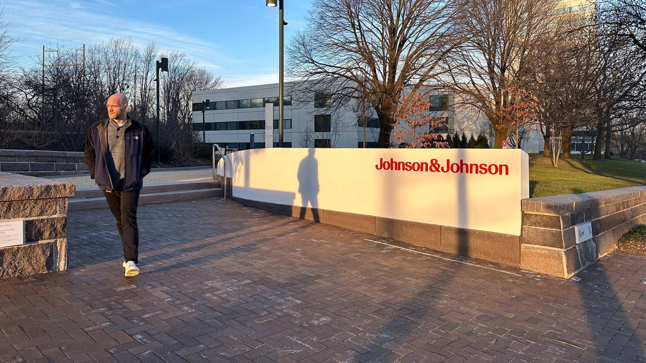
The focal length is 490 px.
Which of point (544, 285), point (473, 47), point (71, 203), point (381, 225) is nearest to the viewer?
point (544, 285)

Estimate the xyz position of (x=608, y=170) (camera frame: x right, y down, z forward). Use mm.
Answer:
(12560, -481, 21484)

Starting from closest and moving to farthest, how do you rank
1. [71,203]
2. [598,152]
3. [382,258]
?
[382,258] < [71,203] < [598,152]

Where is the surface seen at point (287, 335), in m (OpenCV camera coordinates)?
(-0.28, 1.20, 3.81)

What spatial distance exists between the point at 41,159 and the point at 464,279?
1367 centimetres

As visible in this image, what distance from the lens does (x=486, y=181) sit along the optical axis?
21.8 feet

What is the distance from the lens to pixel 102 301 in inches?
173

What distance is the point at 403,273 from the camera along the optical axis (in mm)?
5887

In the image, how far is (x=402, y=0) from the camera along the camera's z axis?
958 inches

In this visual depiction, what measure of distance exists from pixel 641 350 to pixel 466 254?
3.13 meters

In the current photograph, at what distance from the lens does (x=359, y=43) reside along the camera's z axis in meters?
24.9

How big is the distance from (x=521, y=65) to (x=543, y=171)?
8715mm

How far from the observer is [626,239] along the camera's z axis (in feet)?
26.3

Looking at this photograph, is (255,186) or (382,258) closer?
(382,258)

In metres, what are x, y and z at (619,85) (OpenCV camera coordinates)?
(6.58, -2.12, 10.83)

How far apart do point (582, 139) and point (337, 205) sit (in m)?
39.6

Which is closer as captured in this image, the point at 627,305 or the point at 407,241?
the point at 627,305

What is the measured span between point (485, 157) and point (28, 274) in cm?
565

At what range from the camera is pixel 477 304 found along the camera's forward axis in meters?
4.82

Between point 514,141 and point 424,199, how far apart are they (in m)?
41.5

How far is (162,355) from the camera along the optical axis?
3.34 m

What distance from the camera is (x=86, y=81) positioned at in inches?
926

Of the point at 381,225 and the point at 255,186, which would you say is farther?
the point at 255,186
